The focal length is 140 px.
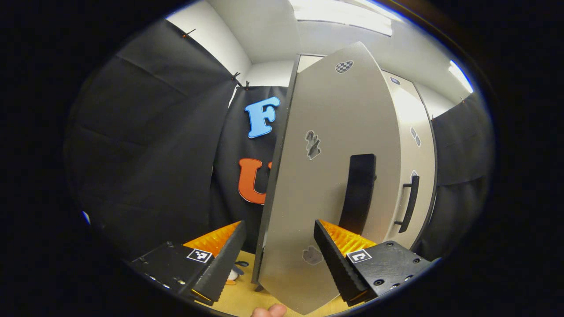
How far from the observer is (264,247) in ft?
1.045

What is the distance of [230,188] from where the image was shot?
0.912m

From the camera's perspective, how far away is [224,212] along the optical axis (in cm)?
87.4

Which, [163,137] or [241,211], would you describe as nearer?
[163,137]

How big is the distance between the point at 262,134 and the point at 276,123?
132 millimetres

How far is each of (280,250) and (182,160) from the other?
73.1cm

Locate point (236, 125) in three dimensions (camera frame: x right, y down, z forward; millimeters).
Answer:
(-347, -307, 1024)

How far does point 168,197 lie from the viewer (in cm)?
56.7

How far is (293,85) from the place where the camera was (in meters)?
0.384

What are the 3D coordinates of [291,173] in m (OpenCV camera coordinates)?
(0.022, 0.033, 0.311)

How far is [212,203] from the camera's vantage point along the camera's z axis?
34.08 inches

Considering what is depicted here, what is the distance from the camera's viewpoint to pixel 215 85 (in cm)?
82.8

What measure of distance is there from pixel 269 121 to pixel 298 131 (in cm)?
73.7

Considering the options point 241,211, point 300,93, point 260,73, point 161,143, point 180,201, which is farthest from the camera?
point 260,73

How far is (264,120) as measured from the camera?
1.009m

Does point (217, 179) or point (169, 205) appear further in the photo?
point (217, 179)

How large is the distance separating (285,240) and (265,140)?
0.819 m

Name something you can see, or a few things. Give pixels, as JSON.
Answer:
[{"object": "penguin toy", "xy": [231, 275]}]
